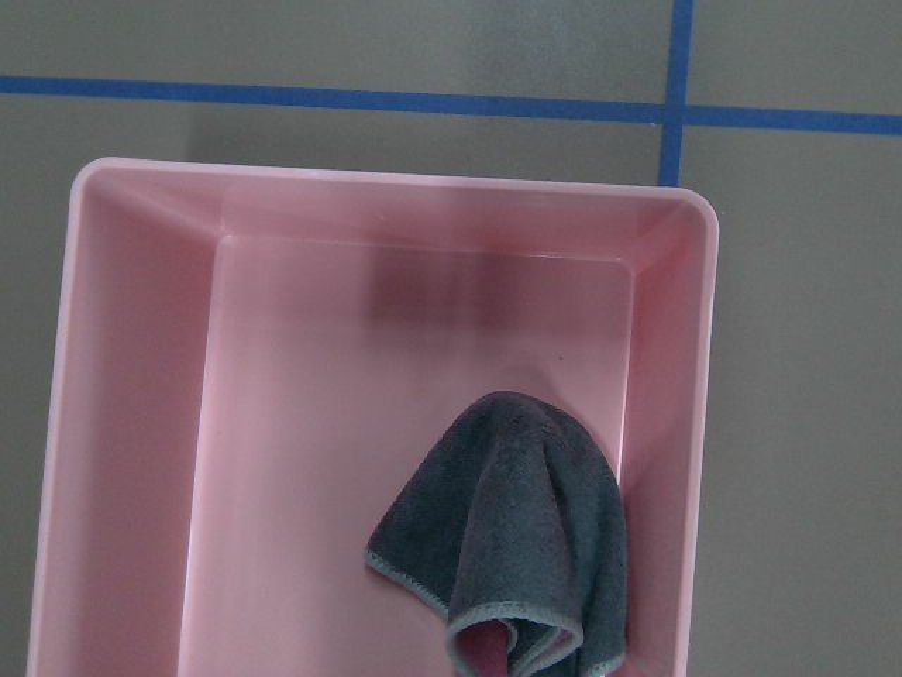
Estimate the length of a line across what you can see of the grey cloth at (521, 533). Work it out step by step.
True size: about 12.3 cm
Edge pixels: (372, 533), (625, 533)
Size in the image = 625 - 372 = 253 px
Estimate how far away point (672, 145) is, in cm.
33.5
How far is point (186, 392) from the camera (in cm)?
33.6
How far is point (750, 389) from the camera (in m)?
0.327
